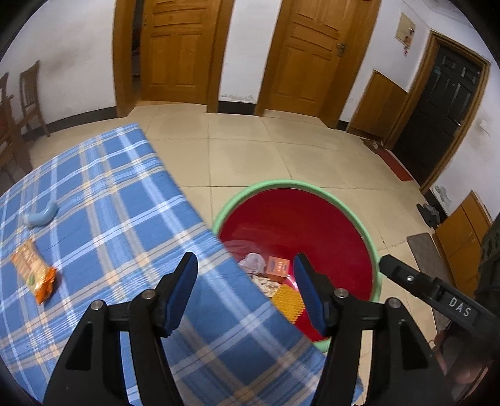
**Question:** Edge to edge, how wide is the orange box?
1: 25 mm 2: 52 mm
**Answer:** 2

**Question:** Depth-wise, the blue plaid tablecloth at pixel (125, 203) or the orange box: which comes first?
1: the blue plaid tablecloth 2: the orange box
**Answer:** 1

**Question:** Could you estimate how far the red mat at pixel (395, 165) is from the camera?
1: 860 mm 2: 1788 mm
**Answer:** 2

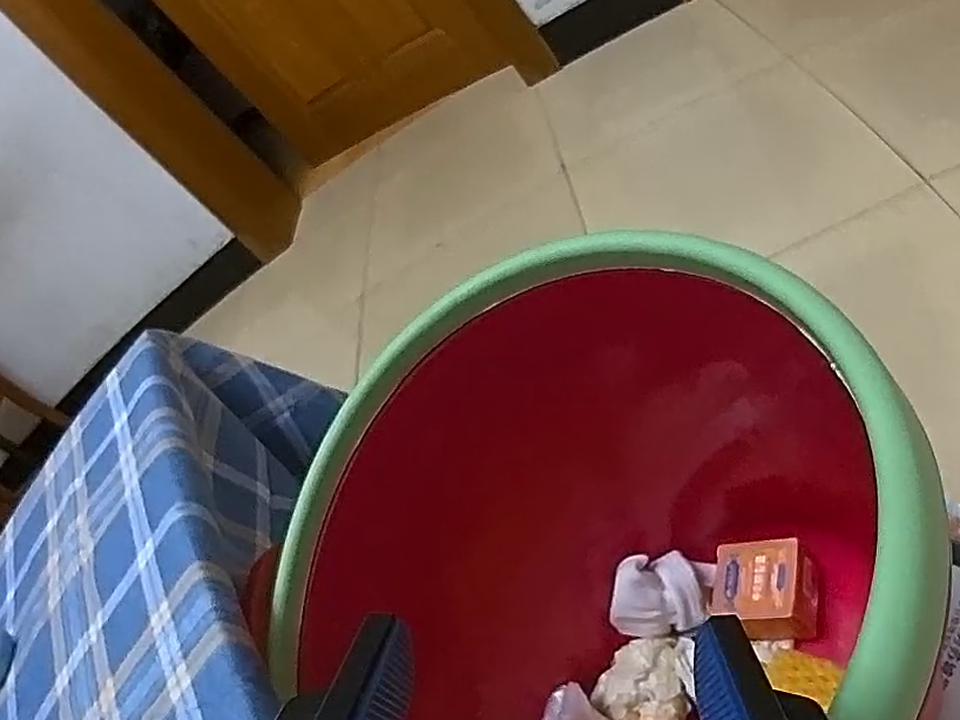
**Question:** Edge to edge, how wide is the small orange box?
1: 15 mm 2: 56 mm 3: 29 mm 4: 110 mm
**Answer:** 2

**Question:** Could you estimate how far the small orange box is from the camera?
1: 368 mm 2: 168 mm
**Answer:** 1

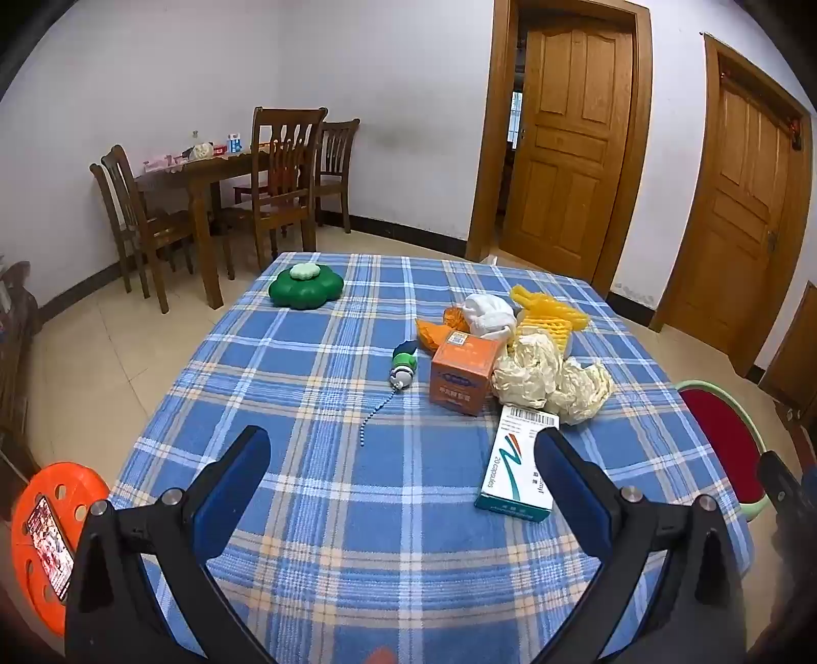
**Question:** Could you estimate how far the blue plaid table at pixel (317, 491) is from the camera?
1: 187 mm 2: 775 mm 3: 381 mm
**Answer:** 1

